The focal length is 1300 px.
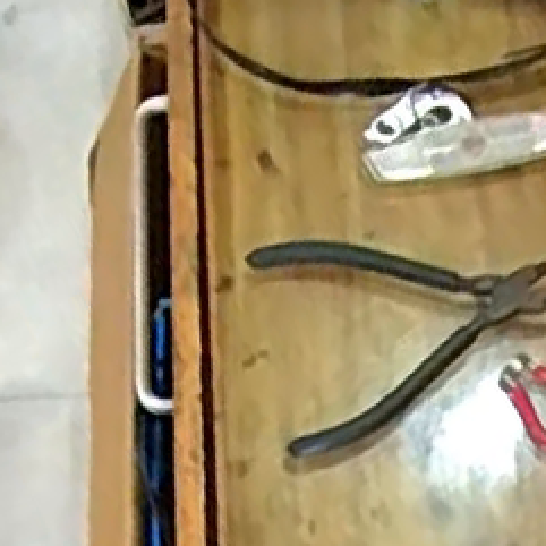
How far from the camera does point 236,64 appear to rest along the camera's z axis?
688mm

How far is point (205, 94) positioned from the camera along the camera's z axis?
2.349 ft

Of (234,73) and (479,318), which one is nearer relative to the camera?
(479,318)

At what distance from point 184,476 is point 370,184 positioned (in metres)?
0.173

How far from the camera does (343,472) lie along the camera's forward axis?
616 mm

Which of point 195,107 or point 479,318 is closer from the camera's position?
point 479,318

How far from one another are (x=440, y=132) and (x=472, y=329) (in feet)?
0.361

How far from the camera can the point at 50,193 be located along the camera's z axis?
5.071 ft

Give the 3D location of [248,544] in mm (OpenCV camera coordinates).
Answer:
(-11, 123, 606)

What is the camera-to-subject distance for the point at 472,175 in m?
0.667

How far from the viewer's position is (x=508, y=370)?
2.022 feet

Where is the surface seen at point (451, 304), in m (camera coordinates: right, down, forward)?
(0.086, 0.015, 0.628)

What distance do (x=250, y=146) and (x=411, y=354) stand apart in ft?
0.468

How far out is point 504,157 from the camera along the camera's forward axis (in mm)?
665

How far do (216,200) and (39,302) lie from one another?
2.806 feet

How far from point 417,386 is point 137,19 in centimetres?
86.9

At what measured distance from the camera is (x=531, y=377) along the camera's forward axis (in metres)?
0.617

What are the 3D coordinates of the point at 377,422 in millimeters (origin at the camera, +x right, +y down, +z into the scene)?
(49, 69, 617)

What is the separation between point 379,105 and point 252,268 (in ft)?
0.362

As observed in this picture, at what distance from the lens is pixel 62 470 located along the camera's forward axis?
56.85 inches

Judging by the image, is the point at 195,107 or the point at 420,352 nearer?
the point at 420,352
